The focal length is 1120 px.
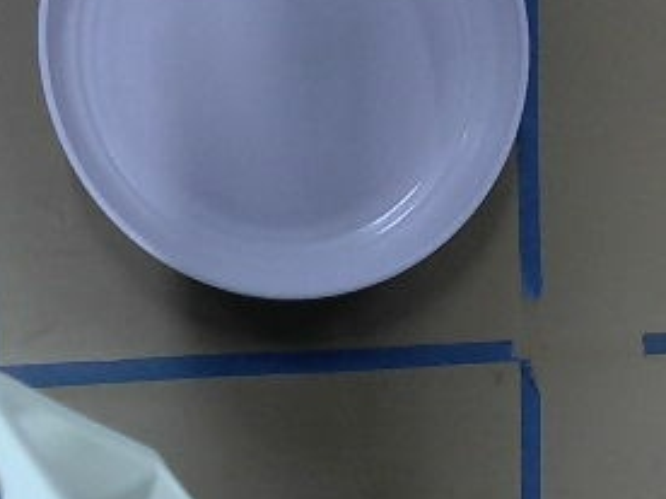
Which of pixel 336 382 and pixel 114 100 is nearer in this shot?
pixel 114 100

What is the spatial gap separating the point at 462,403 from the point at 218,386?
114 millimetres

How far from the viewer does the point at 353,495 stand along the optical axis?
49.5 cm

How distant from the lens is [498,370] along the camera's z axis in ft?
1.686

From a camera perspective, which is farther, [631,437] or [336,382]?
[631,437]

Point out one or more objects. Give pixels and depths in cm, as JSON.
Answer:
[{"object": "lavender plate", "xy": [285, 37], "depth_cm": 48.1}]

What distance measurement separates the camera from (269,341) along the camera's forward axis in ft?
1.590

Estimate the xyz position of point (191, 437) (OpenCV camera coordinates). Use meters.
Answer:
(-0.061, 0.081, 0.476)

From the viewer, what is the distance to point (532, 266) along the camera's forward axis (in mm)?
518

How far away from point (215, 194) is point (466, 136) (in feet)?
0.368

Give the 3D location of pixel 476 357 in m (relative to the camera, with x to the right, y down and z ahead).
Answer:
(0.066, 0.050, 0.511)

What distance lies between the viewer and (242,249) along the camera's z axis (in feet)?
1.526

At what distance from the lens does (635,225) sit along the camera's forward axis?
1.745 feet

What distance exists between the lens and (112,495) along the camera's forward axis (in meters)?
0.228

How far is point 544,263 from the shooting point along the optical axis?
1.703 feet

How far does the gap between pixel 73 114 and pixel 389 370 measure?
17.4 centimetres

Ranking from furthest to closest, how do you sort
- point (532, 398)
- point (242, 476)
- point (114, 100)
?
point (532, 398)
point (242, 476)
point (114, 100)
